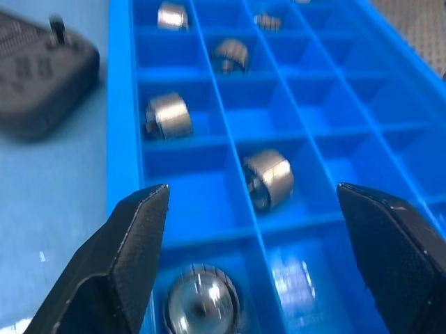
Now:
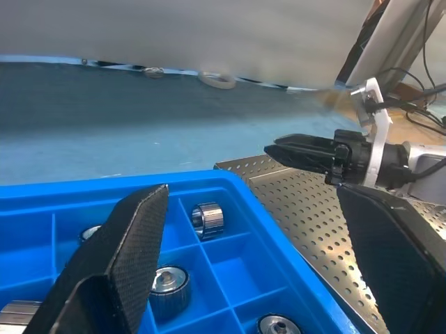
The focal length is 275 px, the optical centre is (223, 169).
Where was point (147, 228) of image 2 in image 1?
on the gripper
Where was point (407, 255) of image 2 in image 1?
on the gripper
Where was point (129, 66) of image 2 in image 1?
out of view
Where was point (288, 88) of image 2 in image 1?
out of view
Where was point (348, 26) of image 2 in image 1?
out of view
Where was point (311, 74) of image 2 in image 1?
out of view
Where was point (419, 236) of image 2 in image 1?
on the gripper
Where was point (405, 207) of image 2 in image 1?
on the gripper
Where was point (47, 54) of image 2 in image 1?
out of view
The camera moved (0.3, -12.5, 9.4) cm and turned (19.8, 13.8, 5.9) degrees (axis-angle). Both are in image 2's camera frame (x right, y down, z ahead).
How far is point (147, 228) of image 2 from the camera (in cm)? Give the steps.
Same point in image 1: it moves with the camera, so can't triangulate
Estimated depth ~ 8.2 cm
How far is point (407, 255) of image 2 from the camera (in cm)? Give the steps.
Same point in image 1: it moves with the camera, so can't triangulate
Estimated depth ~ 6.6 cm
